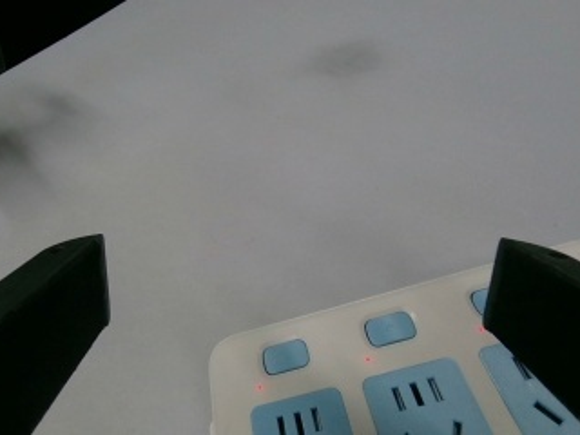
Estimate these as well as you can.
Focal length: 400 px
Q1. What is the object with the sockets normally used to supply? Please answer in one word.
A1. Electricity

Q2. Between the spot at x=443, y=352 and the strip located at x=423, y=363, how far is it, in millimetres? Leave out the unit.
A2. 8

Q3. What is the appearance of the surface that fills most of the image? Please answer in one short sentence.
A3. It is a plain, light grey surface with a few darker smudges.

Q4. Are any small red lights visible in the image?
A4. Yes, small red lights are visible.

